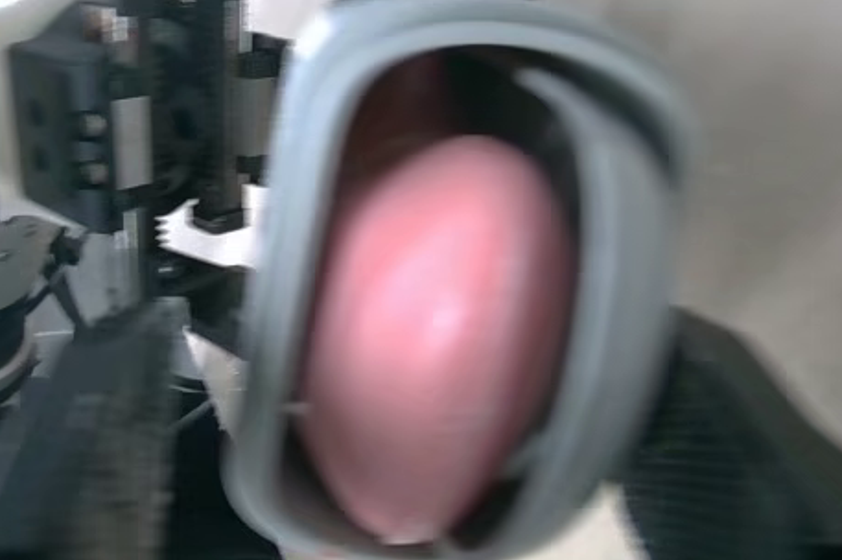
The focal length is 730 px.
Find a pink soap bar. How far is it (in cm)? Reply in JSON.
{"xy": [435, 336], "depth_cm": 6.4}
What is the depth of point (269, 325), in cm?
7.4
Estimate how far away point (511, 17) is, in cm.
6.9
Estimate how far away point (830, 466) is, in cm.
6.4
